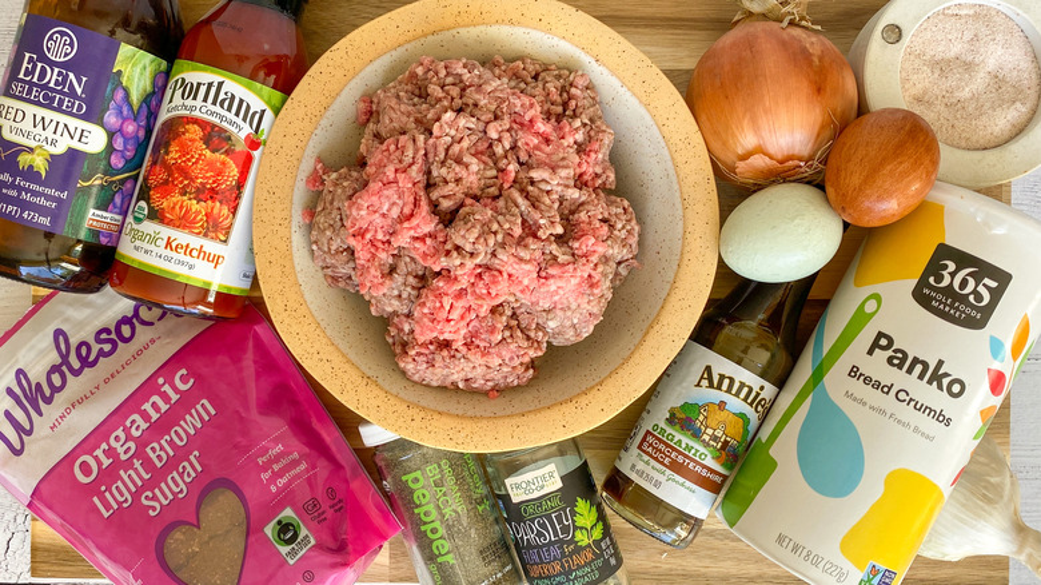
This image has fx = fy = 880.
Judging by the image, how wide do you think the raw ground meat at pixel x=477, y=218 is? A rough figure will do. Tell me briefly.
About 6 inches, judging by the image.
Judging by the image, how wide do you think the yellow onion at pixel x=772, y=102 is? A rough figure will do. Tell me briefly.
About 3 inches, judging by the image.
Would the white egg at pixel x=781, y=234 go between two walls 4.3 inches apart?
yes
